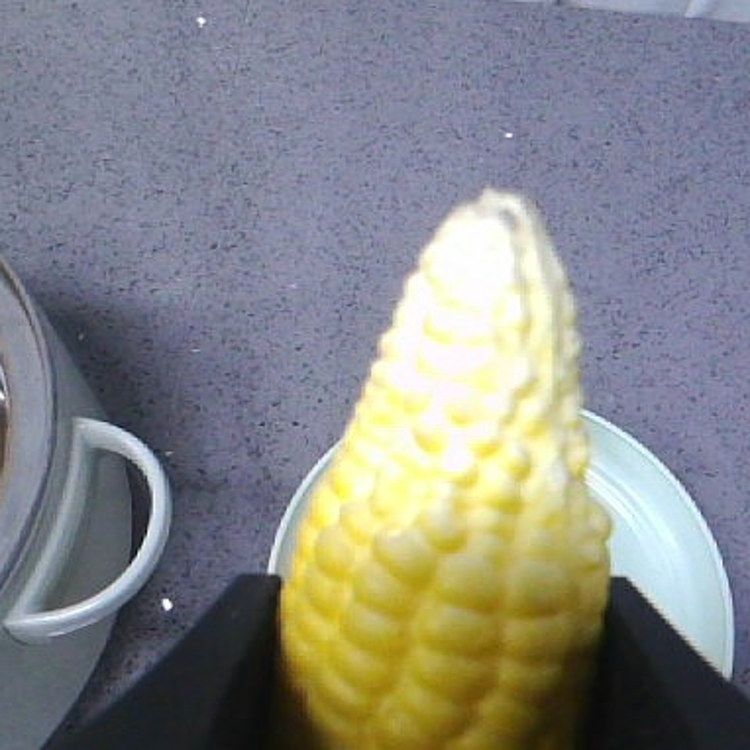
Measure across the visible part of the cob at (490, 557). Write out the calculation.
True span ~ 3.4 cm
Edge pixels: (298, 544), (607, 565)
Apparent span = sqrt((607 - 298)**2 + (565 - 544)**2) = 310 px
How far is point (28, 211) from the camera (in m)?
0.50
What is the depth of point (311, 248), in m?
0.49
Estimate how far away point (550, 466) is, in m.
0.10
